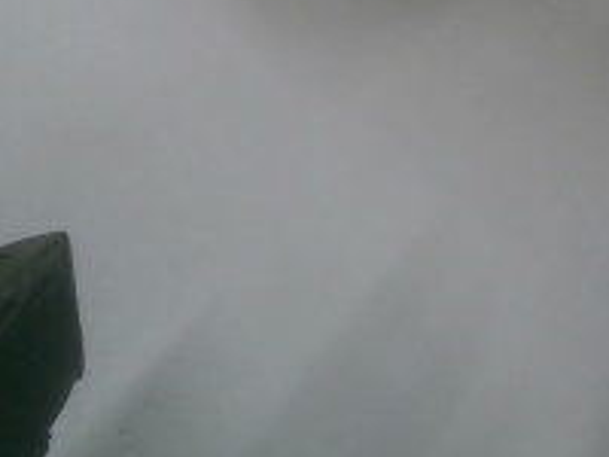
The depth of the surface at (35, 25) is eighteen centimetres.
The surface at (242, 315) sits fourteen centimetres from the camera.
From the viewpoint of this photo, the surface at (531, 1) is twenty-two centimetres away.
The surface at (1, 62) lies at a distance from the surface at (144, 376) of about nine centimetres.
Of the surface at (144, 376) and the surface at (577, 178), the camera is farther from the surface at (577, 178).
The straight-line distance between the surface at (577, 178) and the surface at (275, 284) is nine centimetres.
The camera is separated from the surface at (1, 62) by seventeen centimetres.
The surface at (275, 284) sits fourteen centimetres from the camera.
